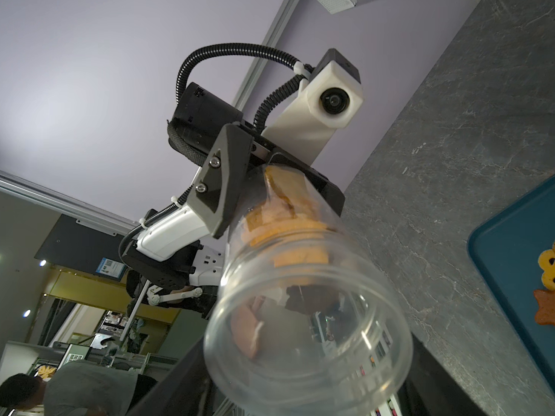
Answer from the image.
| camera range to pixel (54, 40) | 580 millimeters |
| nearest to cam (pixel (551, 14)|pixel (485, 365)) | pixel (485, 365) |
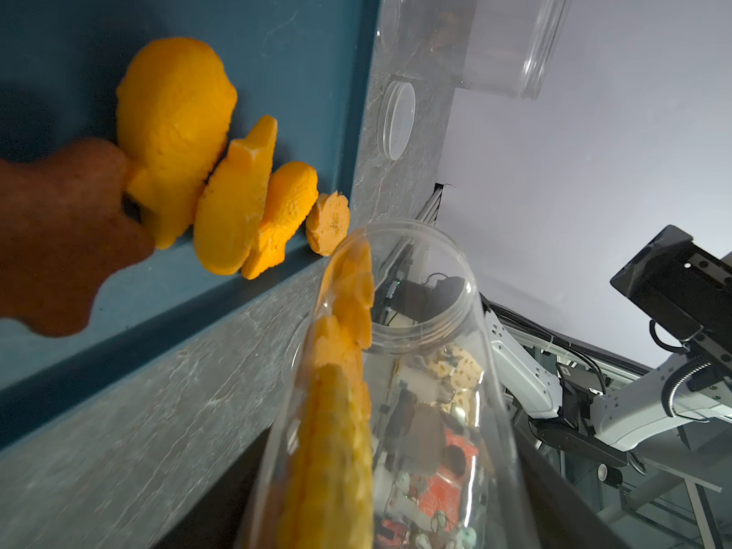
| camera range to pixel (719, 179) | 472 millimeters |
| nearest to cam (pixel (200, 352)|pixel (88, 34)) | pixel (88, 34) |
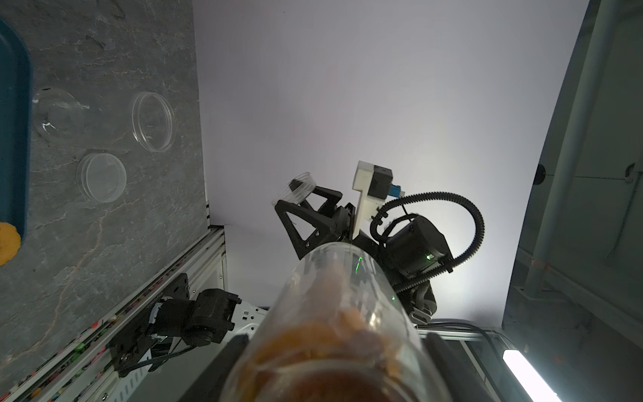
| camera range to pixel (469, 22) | 609 millimeters |
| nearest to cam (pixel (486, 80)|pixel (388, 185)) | pixel (388, 185) |
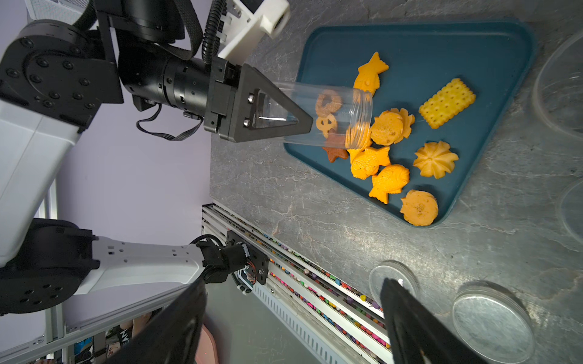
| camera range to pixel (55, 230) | 290 millimeters |
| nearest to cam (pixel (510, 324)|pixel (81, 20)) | pixel (81, 20) |
